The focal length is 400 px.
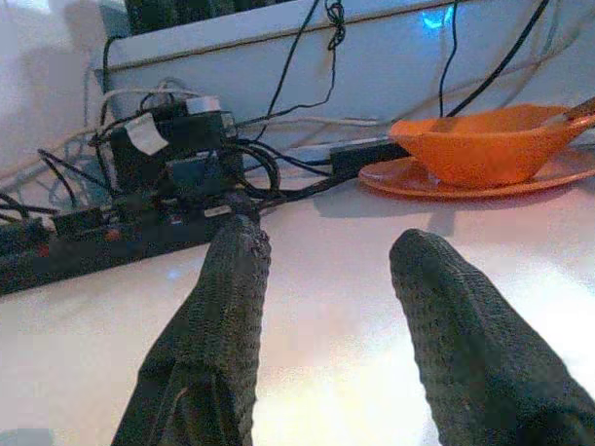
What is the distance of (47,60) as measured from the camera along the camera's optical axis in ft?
1.82

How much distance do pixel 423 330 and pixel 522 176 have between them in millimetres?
343

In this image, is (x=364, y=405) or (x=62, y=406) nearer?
(x=364, y=405)

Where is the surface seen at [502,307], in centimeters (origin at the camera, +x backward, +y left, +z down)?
(-6.6, -3.4, 1.4)

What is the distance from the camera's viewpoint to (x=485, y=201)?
0.36 metres

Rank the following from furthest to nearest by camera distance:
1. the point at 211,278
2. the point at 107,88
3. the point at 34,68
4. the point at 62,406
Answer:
the point at 107,88
the point at 34,68
the point at 62,406
the point at 211,278

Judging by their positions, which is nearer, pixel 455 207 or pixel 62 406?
pixel 62 406

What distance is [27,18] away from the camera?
1.746ft

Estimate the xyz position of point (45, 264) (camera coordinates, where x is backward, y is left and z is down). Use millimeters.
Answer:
(-337, 215, 35)

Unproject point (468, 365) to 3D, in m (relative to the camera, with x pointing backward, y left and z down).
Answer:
(-0.063, -0.027, 0.023)

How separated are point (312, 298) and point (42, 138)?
488 mm

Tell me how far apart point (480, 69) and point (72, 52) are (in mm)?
590

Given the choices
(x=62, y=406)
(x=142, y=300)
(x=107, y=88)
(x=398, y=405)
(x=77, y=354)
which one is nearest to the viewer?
(x=398, y=405)

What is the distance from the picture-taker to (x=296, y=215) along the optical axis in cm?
41.3

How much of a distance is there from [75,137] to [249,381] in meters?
0.63

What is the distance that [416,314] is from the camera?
88mm

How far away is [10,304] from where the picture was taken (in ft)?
1.02

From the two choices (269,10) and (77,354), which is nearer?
(77,354)

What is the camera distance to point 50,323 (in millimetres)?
272

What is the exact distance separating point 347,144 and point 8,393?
484mm

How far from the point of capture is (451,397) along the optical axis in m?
0.07

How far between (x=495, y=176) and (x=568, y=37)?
11.35 inches

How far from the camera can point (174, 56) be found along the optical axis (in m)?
0.62
